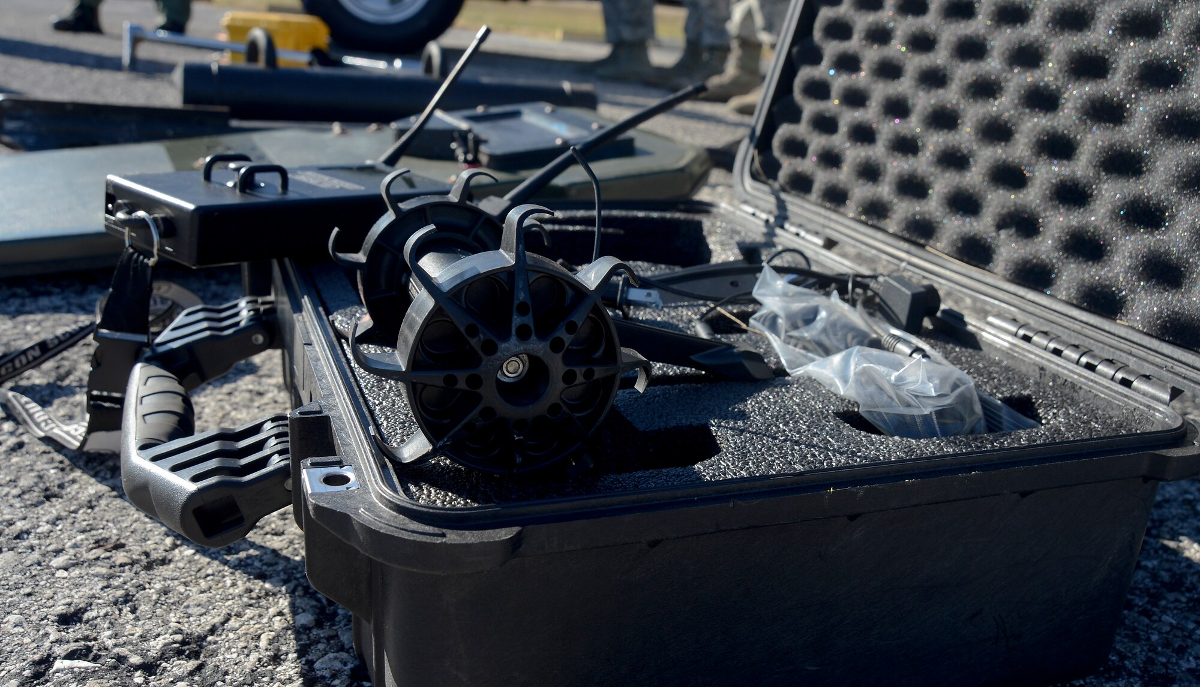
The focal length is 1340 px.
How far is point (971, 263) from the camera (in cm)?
83.0
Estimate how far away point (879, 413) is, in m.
0.69
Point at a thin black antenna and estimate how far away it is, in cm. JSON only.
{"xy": [597, 141], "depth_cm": 83.6}
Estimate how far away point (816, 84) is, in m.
0.96
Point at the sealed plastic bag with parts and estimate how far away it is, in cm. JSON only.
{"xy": [865, 367], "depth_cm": 70.8}
